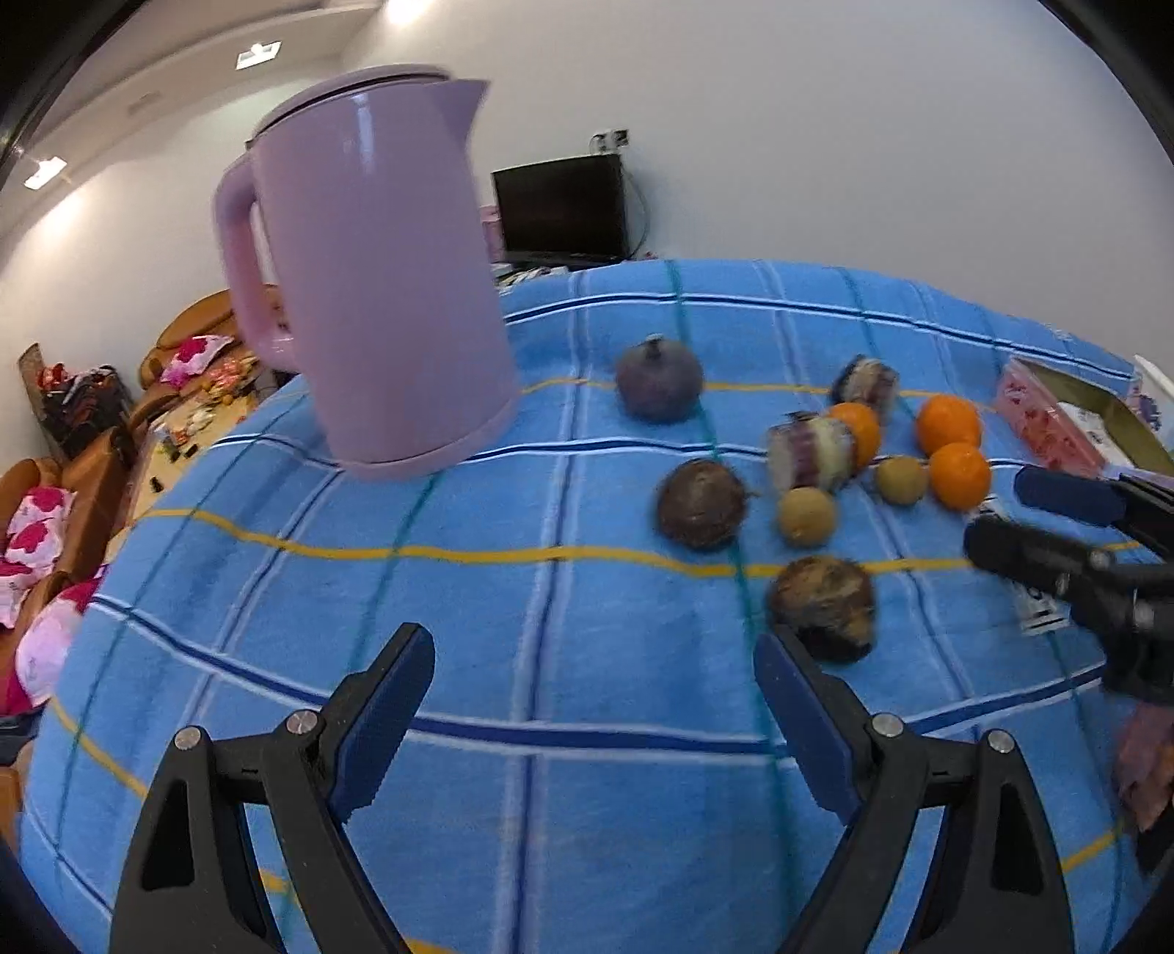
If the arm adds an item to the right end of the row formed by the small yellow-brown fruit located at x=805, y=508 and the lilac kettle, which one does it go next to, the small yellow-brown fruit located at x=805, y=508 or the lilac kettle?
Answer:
The small yellow-brown fruit
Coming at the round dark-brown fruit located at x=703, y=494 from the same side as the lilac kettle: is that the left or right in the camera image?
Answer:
Left
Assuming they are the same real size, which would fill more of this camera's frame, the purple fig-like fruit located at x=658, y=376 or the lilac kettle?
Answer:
The lilac kettle
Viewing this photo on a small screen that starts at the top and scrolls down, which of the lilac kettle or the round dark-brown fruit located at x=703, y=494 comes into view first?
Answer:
The lilac kettle
